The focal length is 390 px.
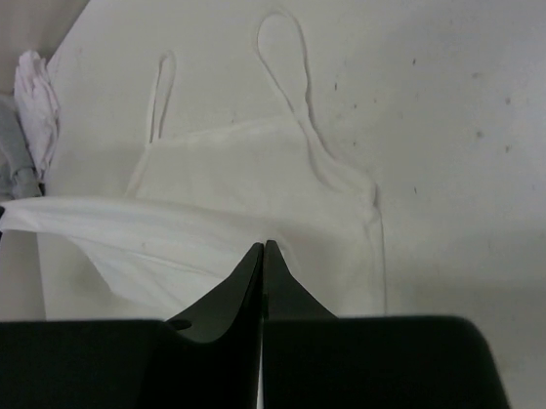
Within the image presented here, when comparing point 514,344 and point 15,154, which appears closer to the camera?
point 514,344

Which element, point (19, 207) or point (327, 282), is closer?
point (327, 282)

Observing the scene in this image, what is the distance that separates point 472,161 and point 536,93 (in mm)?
41

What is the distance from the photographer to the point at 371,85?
0.753 ft

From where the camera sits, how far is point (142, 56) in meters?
0.416

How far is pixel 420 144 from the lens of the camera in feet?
0.692

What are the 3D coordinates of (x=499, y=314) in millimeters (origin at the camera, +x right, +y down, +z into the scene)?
(112, 55, 187)

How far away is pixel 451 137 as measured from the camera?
19.9 centimetres

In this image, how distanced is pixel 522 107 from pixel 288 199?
6.03 inches

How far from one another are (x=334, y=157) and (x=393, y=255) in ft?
0.237

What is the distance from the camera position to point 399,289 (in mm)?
224

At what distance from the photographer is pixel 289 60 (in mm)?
272

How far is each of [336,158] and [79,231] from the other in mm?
205

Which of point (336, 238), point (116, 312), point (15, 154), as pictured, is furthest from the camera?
point (15, 154)

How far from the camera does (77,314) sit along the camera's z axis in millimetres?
583

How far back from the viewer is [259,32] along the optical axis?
0.958ft

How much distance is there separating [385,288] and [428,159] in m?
0.080

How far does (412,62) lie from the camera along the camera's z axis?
211 mm

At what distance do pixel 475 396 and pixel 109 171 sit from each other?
1.664ft

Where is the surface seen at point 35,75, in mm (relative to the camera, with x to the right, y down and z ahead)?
(-394, -214, 634)

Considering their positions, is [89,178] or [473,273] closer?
[473,273]

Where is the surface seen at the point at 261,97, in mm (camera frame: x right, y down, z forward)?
(-9, -82, 293)

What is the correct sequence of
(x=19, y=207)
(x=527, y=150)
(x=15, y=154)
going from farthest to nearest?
(x=15, y=154)
(x=19, y=207)
(x=527, y=150)
